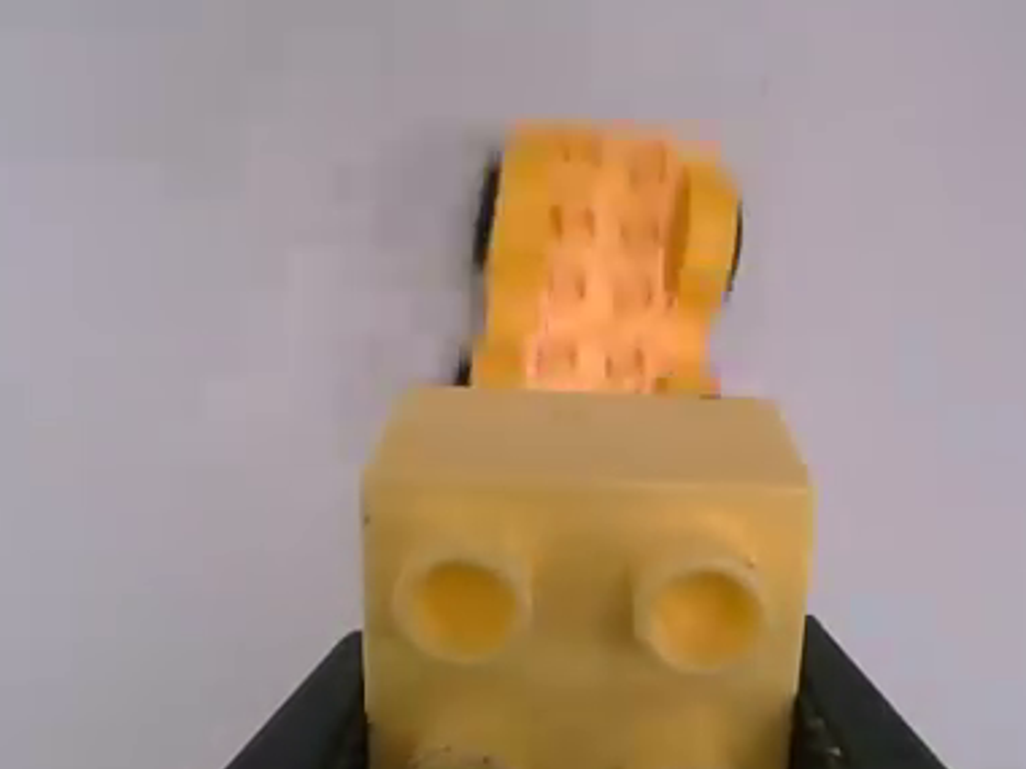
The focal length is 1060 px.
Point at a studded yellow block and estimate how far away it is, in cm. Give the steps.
Pixel: (587, 559)
Edges: (364, 643), (798, 662)
Size in the image = sqrt((798 - 364)^2 + (662 - 643)^2) = 434 px
Physical size ≈ 3.3 cm
Depth = focal length * physical size / size in the image = 1060 * 3.3 / 434 = 8.1 cm
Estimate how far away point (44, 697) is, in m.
0.236
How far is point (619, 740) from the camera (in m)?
0.080
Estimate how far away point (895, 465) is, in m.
0.276
